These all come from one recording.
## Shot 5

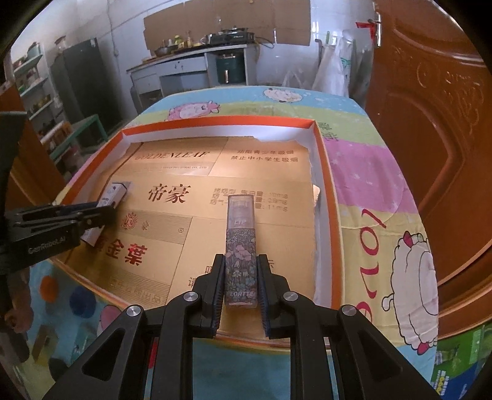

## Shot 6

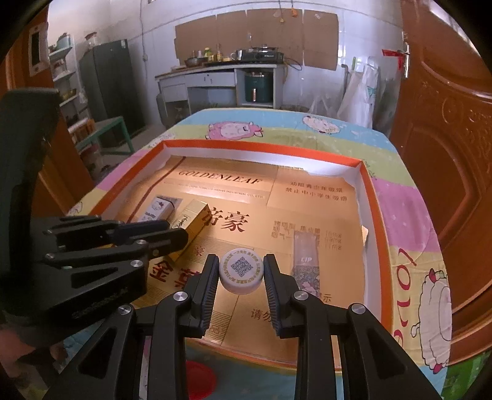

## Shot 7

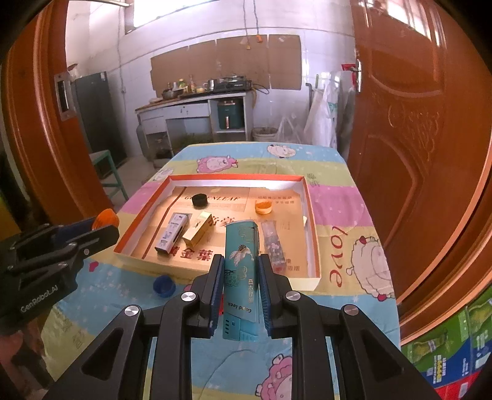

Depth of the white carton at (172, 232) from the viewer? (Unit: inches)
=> 11.6 inches.
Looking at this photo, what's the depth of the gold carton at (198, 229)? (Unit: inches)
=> 11.3 inches.
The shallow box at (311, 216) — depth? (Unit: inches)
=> 11.1 inches.
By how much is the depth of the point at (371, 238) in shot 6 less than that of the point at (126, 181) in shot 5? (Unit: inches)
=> 2.2 inches.
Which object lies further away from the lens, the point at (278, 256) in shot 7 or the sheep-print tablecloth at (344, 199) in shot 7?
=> The sheep-print tablecloth at (344, 199) in shot 7.
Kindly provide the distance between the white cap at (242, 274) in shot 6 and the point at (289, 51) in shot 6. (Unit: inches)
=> 79.9 inches.
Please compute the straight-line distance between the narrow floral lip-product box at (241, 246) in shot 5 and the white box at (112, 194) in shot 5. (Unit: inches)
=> 6.2 inches.
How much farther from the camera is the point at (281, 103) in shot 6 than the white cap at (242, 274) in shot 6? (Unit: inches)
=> 58.1 inches.
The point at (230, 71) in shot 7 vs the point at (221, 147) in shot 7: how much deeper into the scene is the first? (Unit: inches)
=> 41.3 inches.
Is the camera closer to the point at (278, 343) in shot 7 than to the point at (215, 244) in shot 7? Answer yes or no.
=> Yes.
